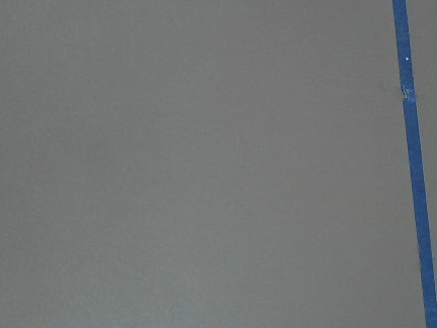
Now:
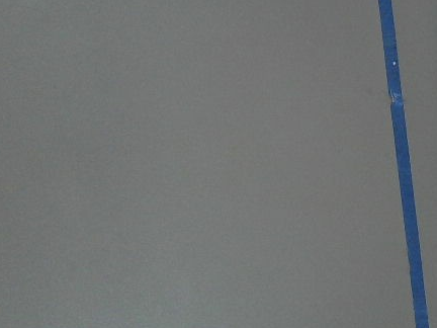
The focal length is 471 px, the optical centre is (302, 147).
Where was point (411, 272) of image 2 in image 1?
[421, 270]
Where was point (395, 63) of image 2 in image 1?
[407, 58]
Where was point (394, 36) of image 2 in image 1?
[407, 32]
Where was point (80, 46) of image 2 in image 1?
[90, 38]
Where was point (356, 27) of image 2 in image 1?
[369, 22]
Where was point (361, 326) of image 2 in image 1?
[371, 323]
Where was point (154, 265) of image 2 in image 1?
[163, 260]
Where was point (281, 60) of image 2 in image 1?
[293, 54]
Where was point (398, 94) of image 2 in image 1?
[410, 90]
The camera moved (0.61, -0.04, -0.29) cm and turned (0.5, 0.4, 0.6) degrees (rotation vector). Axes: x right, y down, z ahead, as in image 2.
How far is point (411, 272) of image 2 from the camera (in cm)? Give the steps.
In image 1: (421, 270)
Lens distortion: small
With the camera's turn undone = (421, 270) rotated by (-0.5, -0.4, -0.6) degrees = (419, 273)
Parallax in x = 419 - 411 = 8 px, too small to triangulate
Depth ≈ 36.6 cm
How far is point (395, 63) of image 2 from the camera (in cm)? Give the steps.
In image 1: (407, 58)
Lens distortion: small
With the camera's turn undone = (407, 58) rotated by (-0.5, -0.4, -0.6) degrees = (402, 61)
Parallax in x = 402 - 395 = 7 px, too small to triangulate
Depth ≈ 36.4 cm
